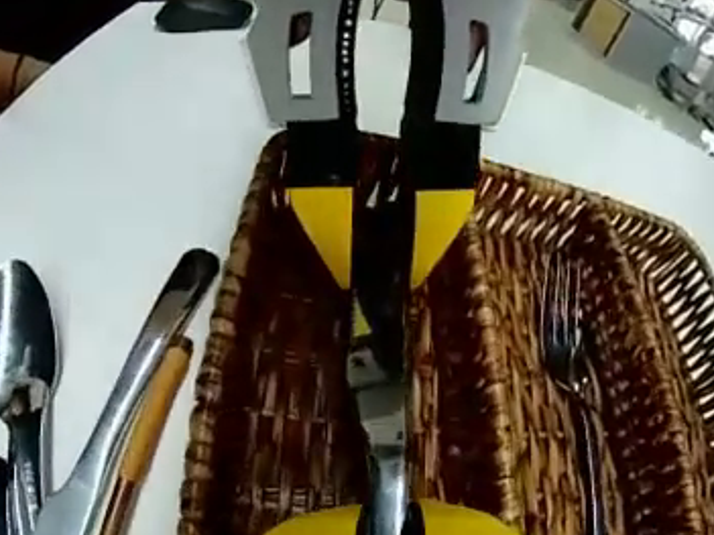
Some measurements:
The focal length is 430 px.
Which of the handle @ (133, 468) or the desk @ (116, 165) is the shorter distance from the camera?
handle
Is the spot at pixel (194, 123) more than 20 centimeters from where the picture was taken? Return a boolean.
true
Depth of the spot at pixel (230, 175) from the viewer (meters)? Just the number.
0.233
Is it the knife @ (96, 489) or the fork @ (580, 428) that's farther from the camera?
fork
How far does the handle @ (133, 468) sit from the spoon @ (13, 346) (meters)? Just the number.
0.067
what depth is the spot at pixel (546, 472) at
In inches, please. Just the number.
5.9
